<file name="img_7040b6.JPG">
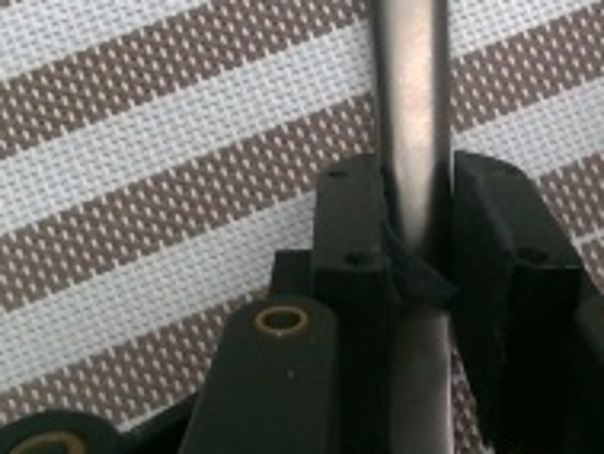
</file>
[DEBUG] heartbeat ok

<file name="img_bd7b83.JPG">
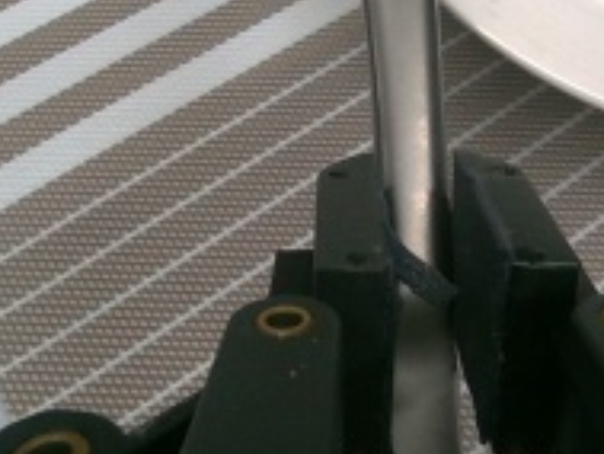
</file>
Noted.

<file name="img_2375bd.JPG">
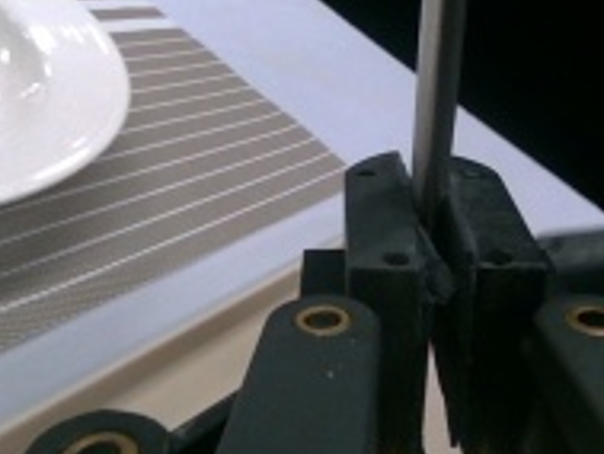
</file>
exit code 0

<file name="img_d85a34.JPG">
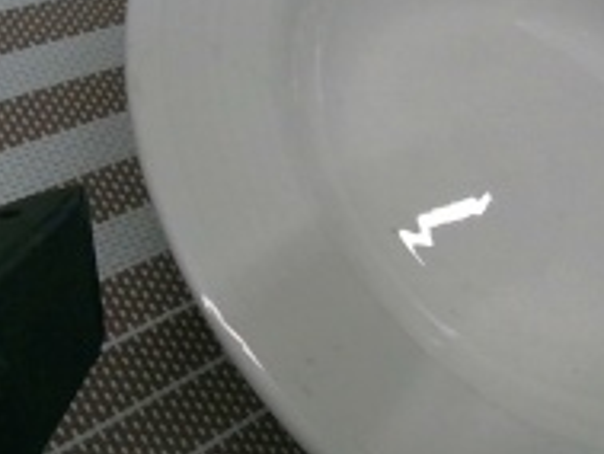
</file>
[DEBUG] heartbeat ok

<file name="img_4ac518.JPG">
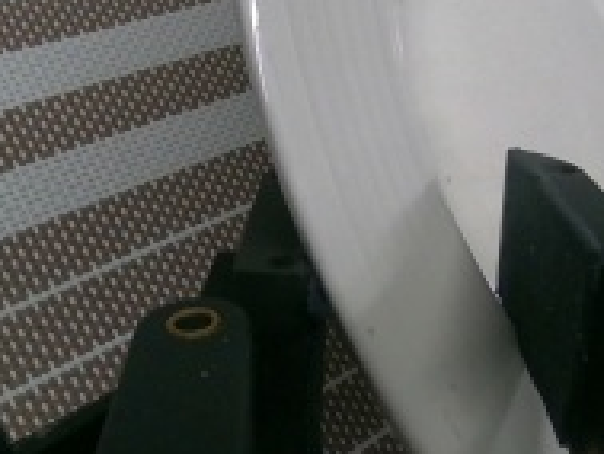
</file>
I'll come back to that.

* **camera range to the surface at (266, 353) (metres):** 0.078
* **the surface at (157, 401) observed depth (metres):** 0.063
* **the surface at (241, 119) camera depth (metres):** 0.146
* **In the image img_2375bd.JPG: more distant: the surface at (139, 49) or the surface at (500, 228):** surface at (139, 49)
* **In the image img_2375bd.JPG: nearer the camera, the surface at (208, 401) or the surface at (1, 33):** surface at (208, 401)
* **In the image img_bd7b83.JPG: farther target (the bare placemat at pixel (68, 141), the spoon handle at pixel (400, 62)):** bare placemat
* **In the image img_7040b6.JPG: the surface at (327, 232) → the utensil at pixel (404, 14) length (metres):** 0.032
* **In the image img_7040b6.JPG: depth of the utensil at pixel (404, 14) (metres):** 0.091
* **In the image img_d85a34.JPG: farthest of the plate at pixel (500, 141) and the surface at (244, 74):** plate at pixel (500, 141)
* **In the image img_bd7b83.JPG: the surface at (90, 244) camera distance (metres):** 0.176
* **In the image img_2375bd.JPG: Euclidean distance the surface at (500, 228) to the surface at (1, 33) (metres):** 0.271
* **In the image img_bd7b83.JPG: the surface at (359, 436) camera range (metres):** 0.082
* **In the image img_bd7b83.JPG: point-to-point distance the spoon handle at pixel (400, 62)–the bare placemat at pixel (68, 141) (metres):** 0.114
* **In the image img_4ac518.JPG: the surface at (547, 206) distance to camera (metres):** 0.083
